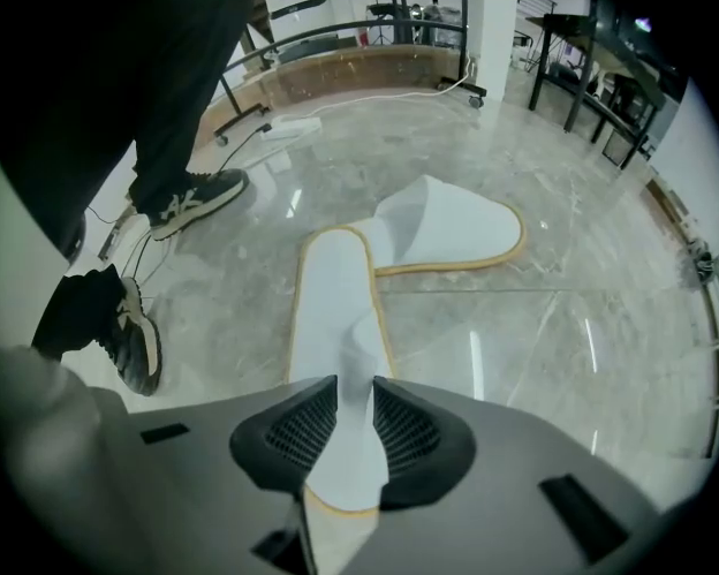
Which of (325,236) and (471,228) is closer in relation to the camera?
(471,228)

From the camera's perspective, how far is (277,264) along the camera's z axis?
210 mm

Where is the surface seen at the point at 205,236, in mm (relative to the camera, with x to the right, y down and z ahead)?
(-306, -103, 271)

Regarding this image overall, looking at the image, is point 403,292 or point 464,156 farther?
point 464,156

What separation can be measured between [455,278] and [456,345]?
69 mm

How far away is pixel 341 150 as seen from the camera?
1.074ft

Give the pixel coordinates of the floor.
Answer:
(565, 339)

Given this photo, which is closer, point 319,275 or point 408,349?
point 408,349

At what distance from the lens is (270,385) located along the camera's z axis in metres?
0.147

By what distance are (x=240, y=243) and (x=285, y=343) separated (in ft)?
0.620

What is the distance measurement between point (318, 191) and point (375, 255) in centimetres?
17.0

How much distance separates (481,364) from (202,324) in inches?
13.10

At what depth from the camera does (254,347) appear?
0.543 ft

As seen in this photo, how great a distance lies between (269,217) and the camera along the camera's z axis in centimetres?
25.8

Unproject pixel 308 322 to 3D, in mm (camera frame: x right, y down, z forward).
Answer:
(-51, 34, 167)

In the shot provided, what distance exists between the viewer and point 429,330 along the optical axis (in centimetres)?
15.3

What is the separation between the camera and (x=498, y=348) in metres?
0.134

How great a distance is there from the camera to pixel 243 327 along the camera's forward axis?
17.7cm
